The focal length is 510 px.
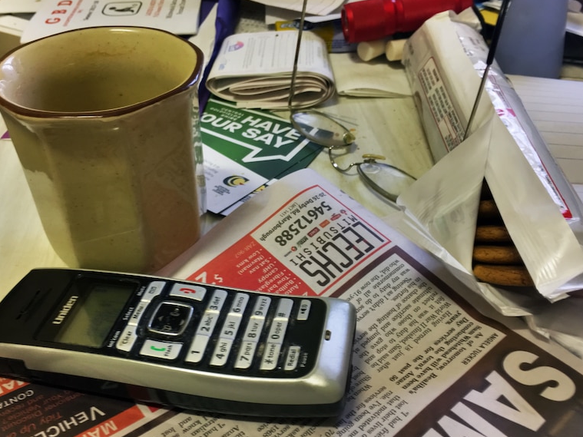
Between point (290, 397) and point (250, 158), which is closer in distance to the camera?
point (290, 397)

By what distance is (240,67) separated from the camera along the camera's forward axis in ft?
1.70

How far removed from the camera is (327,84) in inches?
20.5

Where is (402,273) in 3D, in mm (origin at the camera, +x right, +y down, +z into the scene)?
(71, 35, 330)

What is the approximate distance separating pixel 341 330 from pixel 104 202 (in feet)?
0.47

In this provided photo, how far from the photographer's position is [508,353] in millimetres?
280

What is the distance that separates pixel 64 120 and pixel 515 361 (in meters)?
0.26

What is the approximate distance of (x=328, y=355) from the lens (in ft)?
0.81

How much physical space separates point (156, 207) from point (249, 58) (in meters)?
0.29

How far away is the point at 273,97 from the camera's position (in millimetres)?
514

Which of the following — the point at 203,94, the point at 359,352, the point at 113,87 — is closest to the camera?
the point at 359,352

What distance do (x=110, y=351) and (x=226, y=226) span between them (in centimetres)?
13

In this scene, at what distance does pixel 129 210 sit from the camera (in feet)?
0.93

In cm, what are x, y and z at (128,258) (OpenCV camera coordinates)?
(-10, 2, 31)

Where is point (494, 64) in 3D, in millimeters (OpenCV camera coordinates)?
(182, -138, 464)

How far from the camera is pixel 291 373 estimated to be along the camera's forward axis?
0.80 ft

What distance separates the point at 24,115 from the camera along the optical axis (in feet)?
0.80

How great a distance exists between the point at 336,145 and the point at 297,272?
0.55ft

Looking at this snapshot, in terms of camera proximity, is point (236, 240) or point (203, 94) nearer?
point (236, 240)

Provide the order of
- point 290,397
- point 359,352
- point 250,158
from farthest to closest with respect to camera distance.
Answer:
point 250,158, point 359,352, point 290,397

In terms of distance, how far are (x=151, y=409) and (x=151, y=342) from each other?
1.3 inches

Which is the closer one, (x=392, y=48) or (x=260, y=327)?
(x=260, y=327)

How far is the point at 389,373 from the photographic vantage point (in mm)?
271
